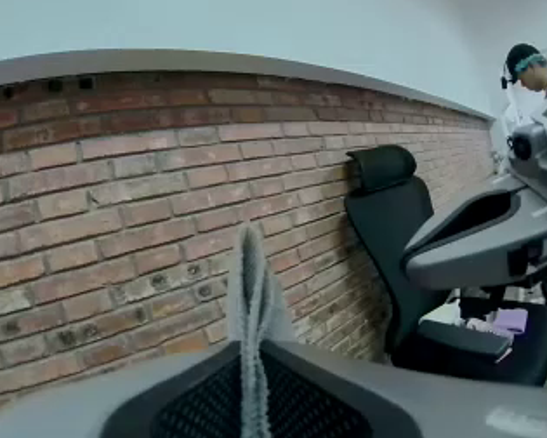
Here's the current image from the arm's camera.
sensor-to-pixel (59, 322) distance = 448 millimeters
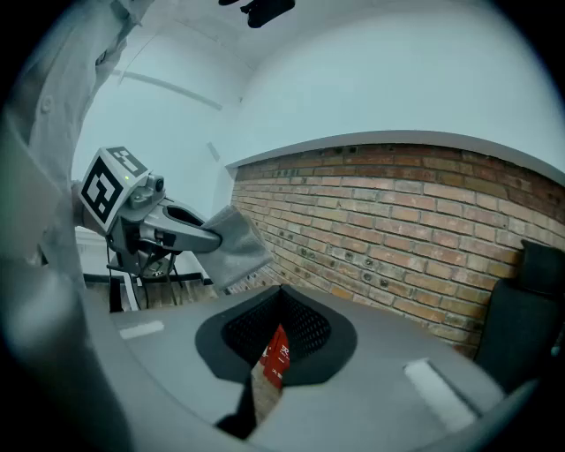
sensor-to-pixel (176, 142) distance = 1054 millimeters
